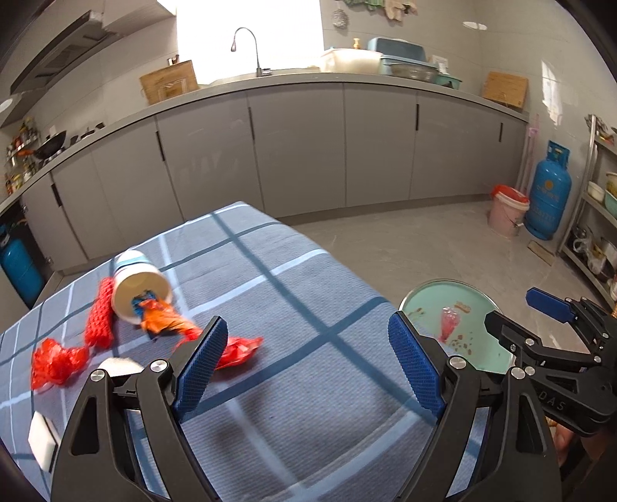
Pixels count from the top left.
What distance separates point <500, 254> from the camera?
Around 974 mm.
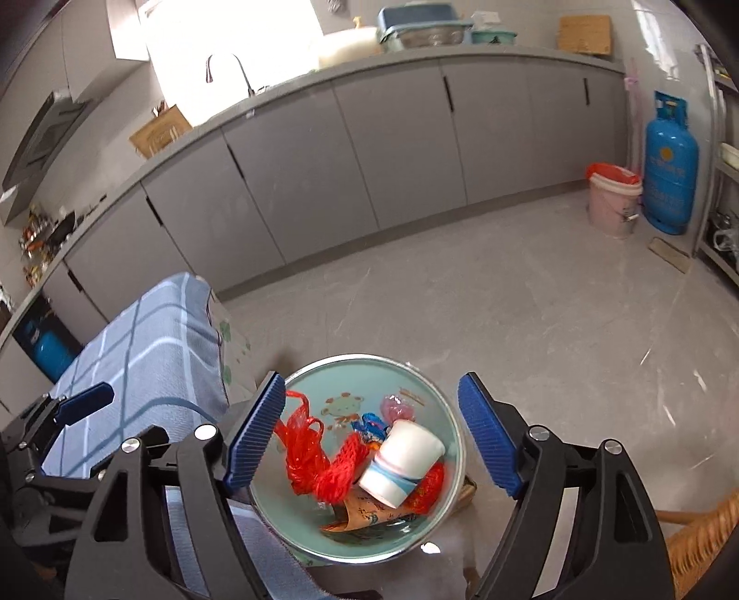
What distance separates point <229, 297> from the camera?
Around 1250 mm.
